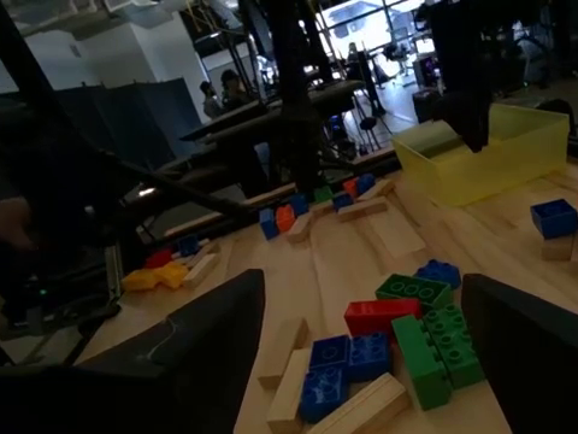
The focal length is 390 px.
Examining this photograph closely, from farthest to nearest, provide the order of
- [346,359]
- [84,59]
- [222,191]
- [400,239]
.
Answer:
[84,59] > [222,191] > [400,239] > [346,359]

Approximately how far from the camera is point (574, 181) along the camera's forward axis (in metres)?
0.44

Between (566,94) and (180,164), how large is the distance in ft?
12.37

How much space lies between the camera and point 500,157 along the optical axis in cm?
47.1

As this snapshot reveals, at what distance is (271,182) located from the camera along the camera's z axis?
1.20m

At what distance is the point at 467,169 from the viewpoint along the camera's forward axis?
47.7cm

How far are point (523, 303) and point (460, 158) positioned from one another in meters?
0.44

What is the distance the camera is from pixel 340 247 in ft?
1.74

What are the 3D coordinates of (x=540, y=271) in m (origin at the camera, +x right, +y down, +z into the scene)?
(0.228, 0.050, 0.333)

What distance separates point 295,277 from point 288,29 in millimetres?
395

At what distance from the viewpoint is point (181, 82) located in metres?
4.78

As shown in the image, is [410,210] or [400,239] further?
[410,210]

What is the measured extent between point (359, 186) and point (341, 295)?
0.828 feet

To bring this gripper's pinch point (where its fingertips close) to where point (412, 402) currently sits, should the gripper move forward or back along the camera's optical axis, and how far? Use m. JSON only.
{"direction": "forward", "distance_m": 0.162}

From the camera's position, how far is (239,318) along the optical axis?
0.09 metres

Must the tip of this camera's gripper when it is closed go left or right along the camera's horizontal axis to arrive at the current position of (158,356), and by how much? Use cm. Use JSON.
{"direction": "left", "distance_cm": 4.3}

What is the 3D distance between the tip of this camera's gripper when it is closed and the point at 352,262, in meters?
0.38

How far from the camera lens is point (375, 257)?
1.552ft

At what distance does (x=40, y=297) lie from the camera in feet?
2.63

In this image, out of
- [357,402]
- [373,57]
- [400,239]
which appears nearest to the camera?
[357,402]

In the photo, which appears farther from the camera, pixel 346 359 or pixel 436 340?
pixel 346 359

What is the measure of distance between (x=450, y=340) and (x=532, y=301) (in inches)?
8.70

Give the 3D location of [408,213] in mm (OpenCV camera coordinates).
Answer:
(170, -4, 540)

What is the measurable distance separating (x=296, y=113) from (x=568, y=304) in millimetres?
511

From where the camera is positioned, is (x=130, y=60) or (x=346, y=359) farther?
(x=130, y=60)

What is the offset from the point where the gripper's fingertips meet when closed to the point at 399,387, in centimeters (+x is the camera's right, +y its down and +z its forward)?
(5.5, 10.1, 16.2)

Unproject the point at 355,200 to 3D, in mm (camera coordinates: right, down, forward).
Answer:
(109, -26, 625)
